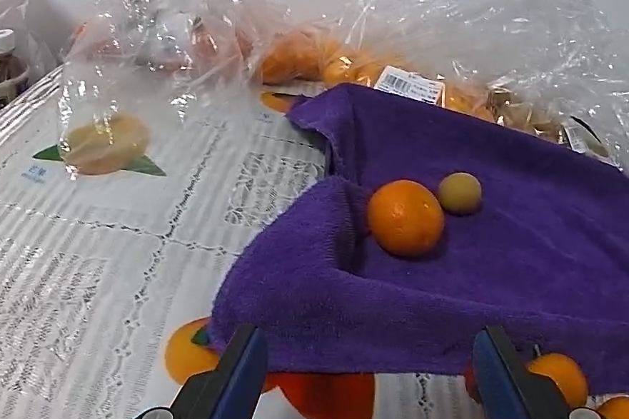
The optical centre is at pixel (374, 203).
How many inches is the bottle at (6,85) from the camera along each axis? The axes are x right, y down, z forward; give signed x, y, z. (-12.6, -4.7, 10.7)
